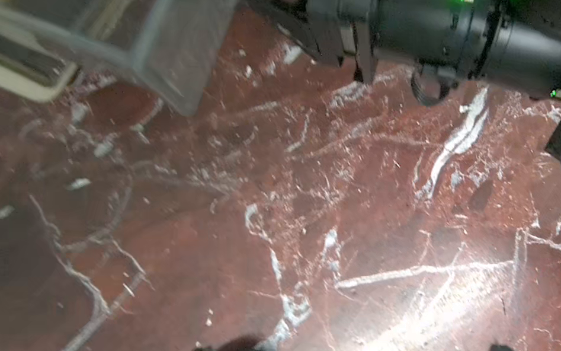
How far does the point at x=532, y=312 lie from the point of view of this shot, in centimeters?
30 cm from the camera.

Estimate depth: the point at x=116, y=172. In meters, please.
Estimated at 0.32 m.

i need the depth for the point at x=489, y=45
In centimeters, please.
Estimated at 17 cm.

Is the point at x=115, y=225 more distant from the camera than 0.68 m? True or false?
false

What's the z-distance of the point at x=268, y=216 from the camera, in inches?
I'd estimate 12 in.

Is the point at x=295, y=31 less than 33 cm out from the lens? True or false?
true

